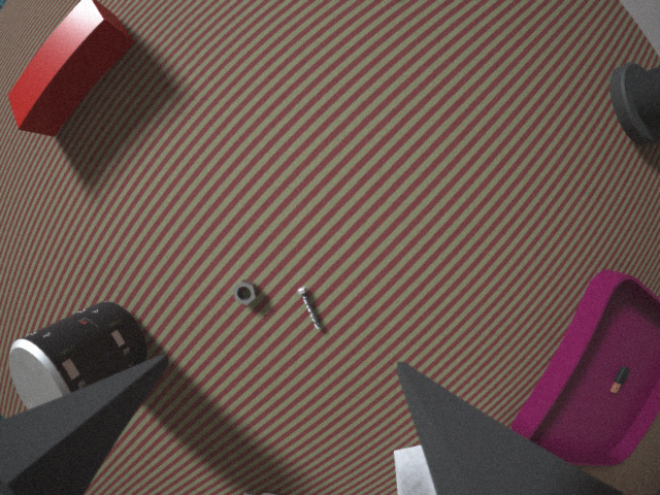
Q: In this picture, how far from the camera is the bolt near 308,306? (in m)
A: around 0.234 meters
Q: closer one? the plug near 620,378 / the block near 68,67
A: the block
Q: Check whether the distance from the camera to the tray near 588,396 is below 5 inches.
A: no
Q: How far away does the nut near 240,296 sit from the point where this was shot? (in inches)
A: around 9.2 inches
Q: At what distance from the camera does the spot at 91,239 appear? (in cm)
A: around 23.4 centimeters
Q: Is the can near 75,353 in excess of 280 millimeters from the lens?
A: no
